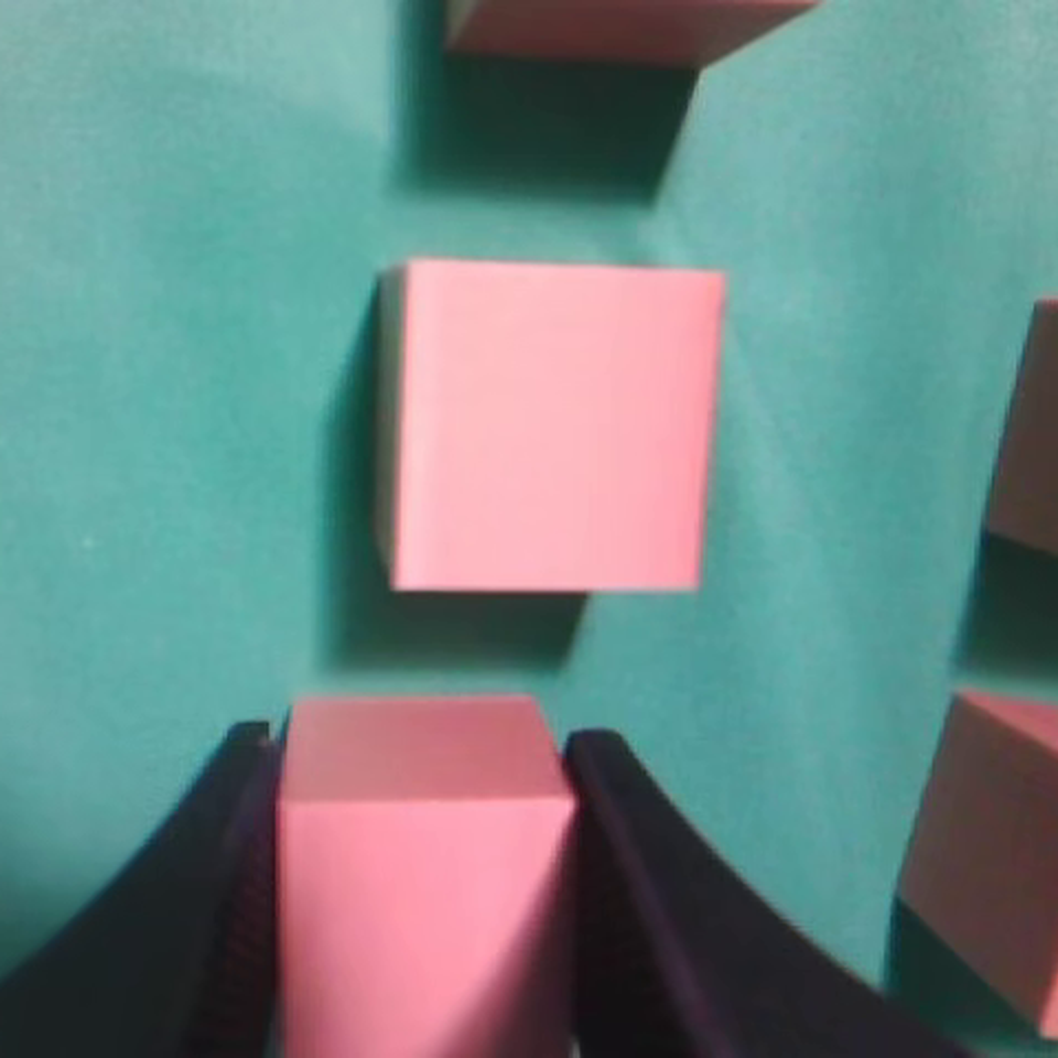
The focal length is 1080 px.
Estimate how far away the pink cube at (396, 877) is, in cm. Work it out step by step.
Actual size ≈ 2.8 cm
Edges: (278, 877), (569, 877)
Apparent size = 569 - 278 = 291 px
Distance from the camera = focal length * actual size / apparent size = 1080 * 2.8 / 291 = 10.4 cm
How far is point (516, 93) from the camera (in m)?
0.121
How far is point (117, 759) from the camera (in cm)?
13.0
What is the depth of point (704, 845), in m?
0.092
